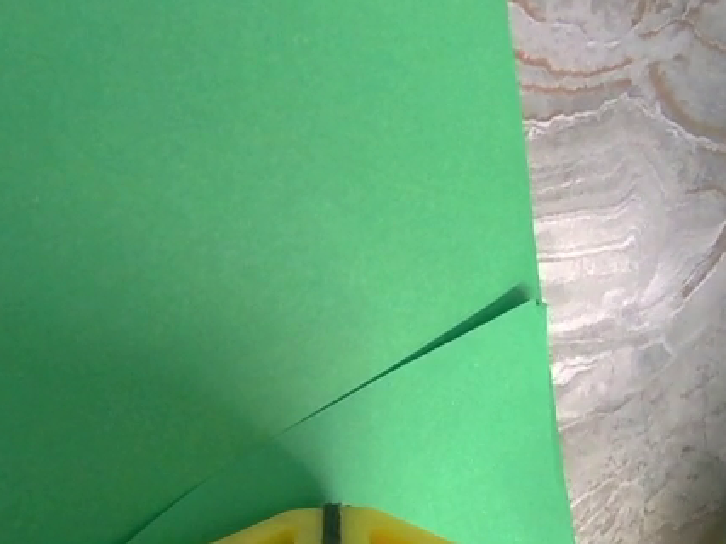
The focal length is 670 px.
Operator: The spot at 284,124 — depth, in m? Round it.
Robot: 0.08
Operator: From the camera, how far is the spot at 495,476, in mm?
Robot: 116
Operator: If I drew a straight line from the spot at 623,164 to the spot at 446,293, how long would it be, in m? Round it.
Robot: 0.05
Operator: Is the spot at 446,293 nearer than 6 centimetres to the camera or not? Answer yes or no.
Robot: no
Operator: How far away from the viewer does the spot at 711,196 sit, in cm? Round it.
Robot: 15
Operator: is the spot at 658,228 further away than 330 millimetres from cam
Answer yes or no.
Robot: no
